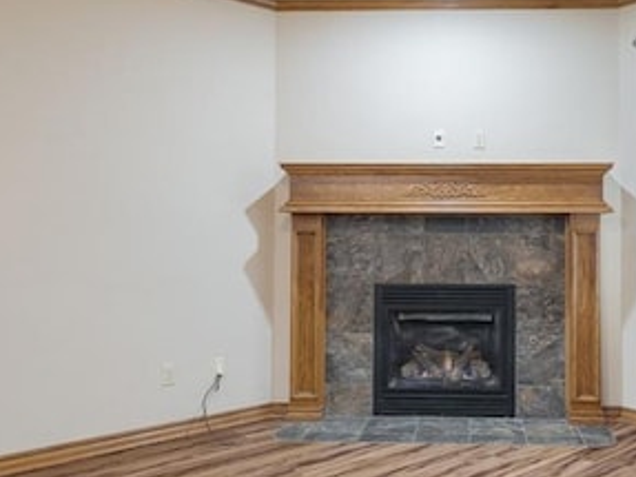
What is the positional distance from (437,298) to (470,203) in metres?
0.68

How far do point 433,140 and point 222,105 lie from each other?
1326 millimetres

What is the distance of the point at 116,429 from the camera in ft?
12.7

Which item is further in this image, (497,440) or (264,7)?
(264,7)

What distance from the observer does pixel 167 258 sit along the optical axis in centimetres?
400

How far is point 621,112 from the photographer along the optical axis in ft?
12.5

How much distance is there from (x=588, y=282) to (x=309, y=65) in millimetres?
2275

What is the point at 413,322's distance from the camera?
4268 mm

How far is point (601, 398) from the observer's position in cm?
384

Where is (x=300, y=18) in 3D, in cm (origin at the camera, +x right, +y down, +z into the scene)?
(-9, -144, 428)

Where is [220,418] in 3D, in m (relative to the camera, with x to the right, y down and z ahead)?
(-0.55, 1.08, 4.16)

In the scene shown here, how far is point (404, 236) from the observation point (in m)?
4.15

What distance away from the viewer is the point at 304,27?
168 inches

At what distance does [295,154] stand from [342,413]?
1698mm

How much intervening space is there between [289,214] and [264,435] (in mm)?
1344

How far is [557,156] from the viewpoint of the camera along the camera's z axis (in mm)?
3893

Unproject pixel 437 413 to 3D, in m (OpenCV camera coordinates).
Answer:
(0.78, 1.12, 4.12)

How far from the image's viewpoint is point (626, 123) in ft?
12.4

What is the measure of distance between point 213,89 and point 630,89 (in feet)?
8.53
